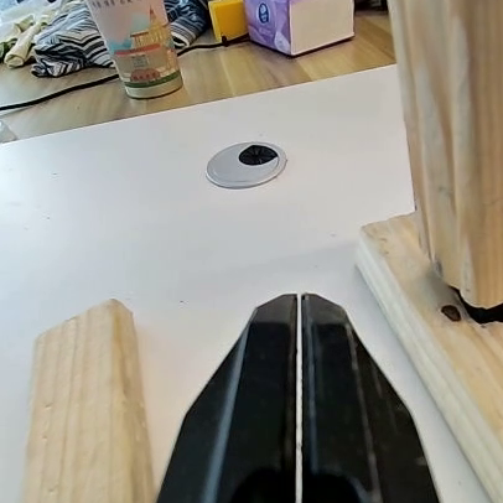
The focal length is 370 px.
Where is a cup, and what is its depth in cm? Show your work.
Position in the image: (130, 17)
Endpoints: (95, 24), (164, 7)
Size in the image = sqrt((164 - 95)^2 + (24 - 7)^2) = 71 px
True size: about 6.9 cm
Distance from the camera = focal length * true size / size in the image = 370 * 6.9 / 71 = 36.0 cm
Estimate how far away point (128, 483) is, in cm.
11.8
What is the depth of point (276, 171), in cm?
25.9
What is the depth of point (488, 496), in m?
0.118
